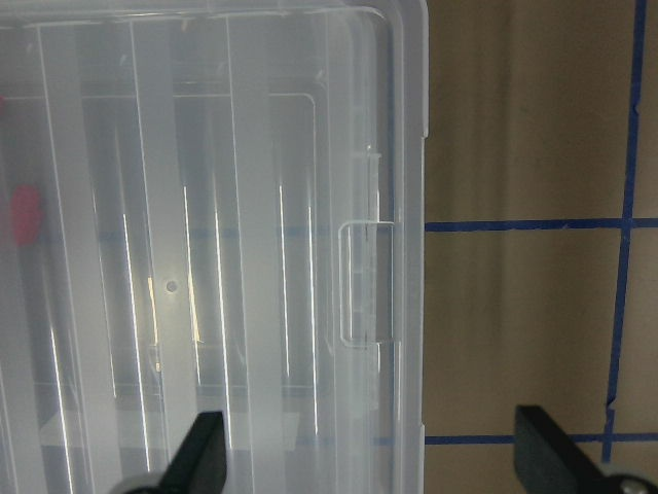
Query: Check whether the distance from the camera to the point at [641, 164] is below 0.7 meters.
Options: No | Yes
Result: Yes
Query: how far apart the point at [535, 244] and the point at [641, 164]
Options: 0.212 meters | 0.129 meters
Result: 0.129 meters
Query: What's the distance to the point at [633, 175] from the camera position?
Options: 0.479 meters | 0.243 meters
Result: 0.479 meters
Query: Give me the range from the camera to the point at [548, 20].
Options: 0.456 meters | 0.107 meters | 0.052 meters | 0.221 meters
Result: 0.456 meters
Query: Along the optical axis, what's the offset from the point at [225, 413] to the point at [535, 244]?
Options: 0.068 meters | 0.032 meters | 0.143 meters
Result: 0.143 meters
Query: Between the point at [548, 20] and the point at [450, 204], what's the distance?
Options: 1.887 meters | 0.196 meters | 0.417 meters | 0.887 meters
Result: 0.196 meters
